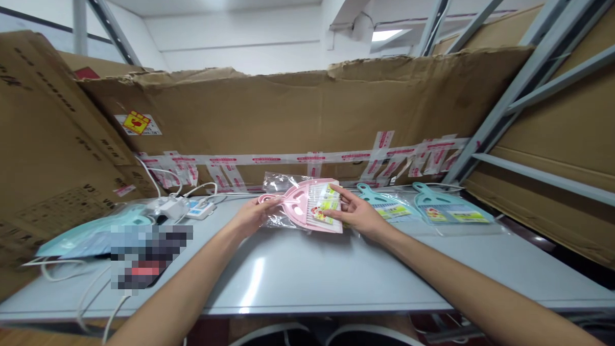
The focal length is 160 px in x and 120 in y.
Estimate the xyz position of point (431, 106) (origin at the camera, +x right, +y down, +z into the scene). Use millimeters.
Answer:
(301, -216, 432)

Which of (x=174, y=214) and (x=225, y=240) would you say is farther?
(x=174, y=214)

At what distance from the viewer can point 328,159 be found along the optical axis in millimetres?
495

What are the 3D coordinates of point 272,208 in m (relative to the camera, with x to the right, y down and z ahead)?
(-0.094, 0.126, 0.427)

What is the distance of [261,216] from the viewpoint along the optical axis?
1.283ft

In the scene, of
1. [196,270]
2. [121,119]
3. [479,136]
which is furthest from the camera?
[479,136]

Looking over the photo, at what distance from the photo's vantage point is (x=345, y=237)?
42.0cm

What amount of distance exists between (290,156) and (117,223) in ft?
1.742

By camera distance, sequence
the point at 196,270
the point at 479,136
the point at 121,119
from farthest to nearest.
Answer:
the point at 479,136 → the point at 121,119 → the point at 196,270

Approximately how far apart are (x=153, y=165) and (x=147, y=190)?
6.47 inches

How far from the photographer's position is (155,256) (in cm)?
35.0

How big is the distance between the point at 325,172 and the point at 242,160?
268mm

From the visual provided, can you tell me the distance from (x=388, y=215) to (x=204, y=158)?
58.4 centimetres

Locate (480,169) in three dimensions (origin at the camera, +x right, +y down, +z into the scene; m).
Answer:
(0.535, -0.014, 0.568)

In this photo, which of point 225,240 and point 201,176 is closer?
point 225,240

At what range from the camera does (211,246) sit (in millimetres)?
300

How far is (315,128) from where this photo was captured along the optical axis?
427 millimetres

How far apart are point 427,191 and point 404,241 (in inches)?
13.48

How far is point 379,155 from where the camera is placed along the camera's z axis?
510mm

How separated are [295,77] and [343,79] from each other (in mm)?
104

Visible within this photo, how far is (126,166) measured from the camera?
46.7 cm

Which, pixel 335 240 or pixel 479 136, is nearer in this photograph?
pixel 335 240

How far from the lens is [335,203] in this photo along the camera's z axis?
392 millimetres
